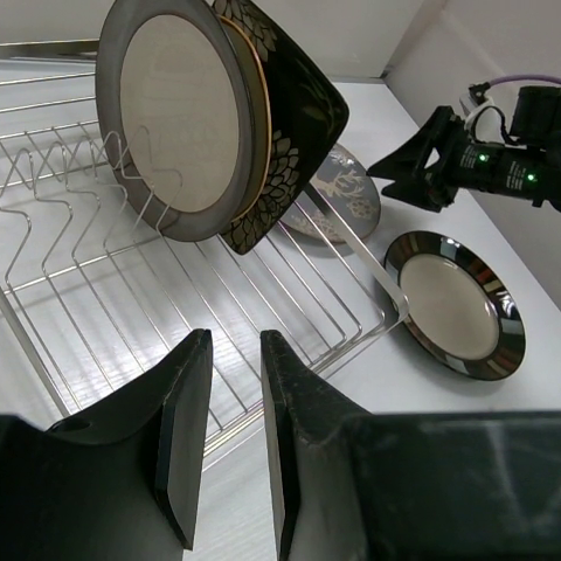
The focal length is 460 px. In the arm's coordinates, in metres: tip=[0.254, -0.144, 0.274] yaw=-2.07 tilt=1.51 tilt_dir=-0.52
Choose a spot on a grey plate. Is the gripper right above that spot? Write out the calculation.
Grey plate: pixel (208, 216)
Spot straight below the gripper: (121, 493)
Error right in the picture ≈ 0.031 m
Error up in the picture ≈ 0.223 m
Picture right, in the arm's axes = (cos(yaw), sin(yaw)) = (cos(-2.07), sin(-2.07)) = (-0.479, -0.878)
Picture up, in the arm's axes = (-sin(yaw), cos(yaw)) = (0.878, -0.479)
Move = error right × picture right + error up × picture up = 0.031 × (-0.479, -0.878) + 0.223 × (0.878, -0.479) = (0.181, -0.134) m
New position = tip + move = (0.254, -0.144) + (0.181, -0.134) = (0.435, -0.278) m
Length of the move = √(0.181² + (-0.134)²) = 0.225 m
Lined up (within 0.02 m)? 0.225 ≥ 0.02, so no
